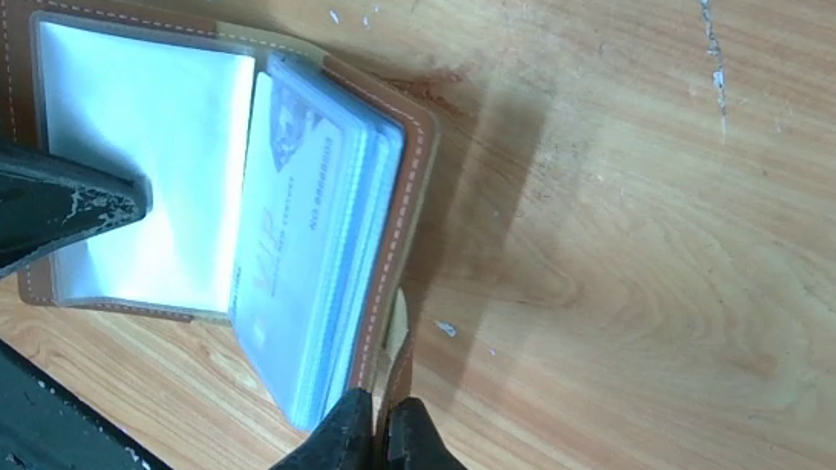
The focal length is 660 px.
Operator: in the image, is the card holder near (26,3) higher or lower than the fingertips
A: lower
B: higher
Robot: B
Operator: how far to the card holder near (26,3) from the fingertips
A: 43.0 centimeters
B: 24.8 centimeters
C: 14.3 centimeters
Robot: C
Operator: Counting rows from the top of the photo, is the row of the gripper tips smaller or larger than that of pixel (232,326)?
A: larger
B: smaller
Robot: A
